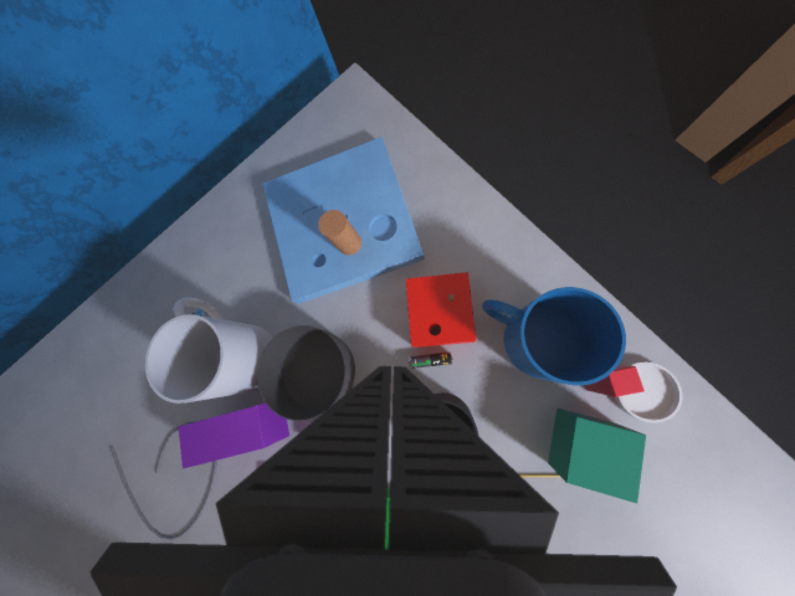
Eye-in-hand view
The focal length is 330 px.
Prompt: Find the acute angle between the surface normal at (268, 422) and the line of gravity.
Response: 90°

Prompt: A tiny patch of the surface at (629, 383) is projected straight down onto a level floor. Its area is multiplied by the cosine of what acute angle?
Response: 0°

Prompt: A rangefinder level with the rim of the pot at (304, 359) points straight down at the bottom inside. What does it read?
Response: 5cm

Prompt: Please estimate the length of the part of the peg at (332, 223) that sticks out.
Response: 6cm

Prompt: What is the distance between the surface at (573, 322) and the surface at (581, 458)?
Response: 14cm

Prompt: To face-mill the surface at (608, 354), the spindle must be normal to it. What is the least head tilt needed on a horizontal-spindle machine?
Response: 0°

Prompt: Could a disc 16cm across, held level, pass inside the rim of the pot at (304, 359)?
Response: no

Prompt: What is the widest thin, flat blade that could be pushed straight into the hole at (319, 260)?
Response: 2cm

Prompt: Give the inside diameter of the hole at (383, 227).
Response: 4cm

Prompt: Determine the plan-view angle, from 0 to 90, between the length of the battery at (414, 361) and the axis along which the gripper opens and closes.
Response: 8°

